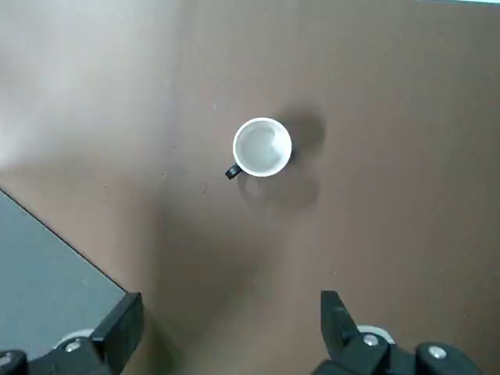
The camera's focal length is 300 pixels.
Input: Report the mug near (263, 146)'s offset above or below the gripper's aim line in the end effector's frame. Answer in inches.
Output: It's 3.4 in up.
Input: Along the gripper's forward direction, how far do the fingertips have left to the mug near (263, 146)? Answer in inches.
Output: Looks like 16.9 in.
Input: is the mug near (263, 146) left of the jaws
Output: nope
